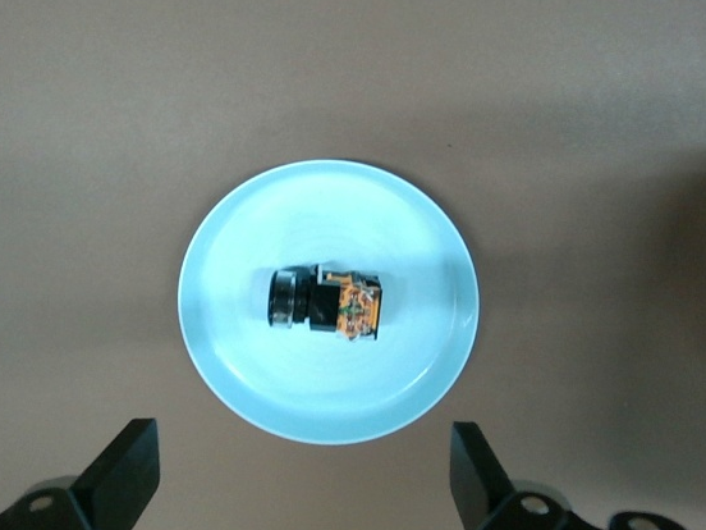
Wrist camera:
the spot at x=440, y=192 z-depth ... 30.7 cm
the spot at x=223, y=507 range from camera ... 37.0 cm
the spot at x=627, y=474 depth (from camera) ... 36.0 cm
